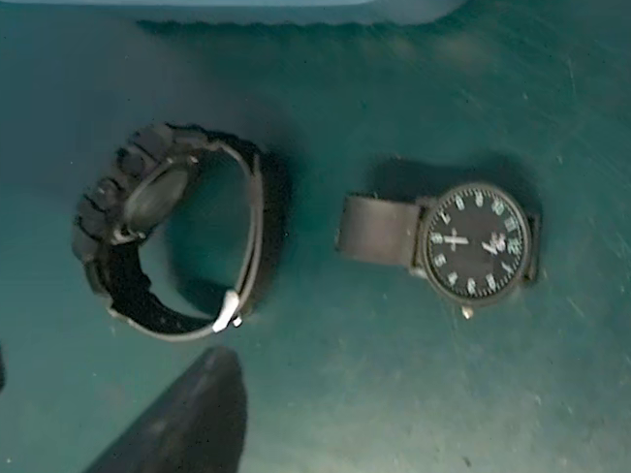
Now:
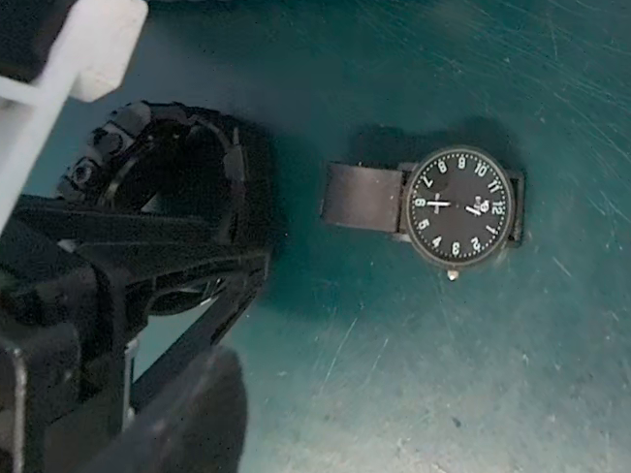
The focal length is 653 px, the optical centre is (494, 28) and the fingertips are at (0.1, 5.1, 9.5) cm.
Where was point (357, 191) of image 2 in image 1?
[373, 224]
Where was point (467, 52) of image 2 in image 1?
[486, 88]
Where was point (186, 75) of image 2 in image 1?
[205, 98]
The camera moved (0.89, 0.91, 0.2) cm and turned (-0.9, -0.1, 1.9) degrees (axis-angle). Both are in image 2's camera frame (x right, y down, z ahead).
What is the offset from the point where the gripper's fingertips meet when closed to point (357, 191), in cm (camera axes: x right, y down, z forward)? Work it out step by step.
Same point in image 1: (373, 224)
Lens distortion: small, but non-square pixels can throw off triangulation
Estimated depth ≈ 24.4 cm
Right of the camera ≈ -5.1 cm
Down from the camera ≈ 5.7 cm
From the fingertips = (right, down, depth) − fingertips = (-5.1, 5.7, 24.4) − (0.1, 5.1, 9.5) = (-5.2, 0.6, 14.9) cm
If I closed now, would that point be between the fingertips? no
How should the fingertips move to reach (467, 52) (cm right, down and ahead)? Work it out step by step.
Same point in image 1: (486, 88)
Lens distortion: small, but non-square pixels can throw off triangulation
Estimated depth ≈ 26.9 cm
Right of the camera = (x − centre x) × depth ÷ focal length = (467 − 494) × 26.9 ÷ 653 = -1.1 cm
Down from the camera = (y − centre y) × depth ÷ focal length = (52 − 28) × 26.9 ÷ 653 = 1.0 cm
From the fingertips = (right, down, depth) − fingertips = (-1.1, 1.0, 26.9) − (0.1, 5.1, 9.5) = (-1.2, -4.1, 17.4) cm
If I closed now, would that point be between the fingertips? no
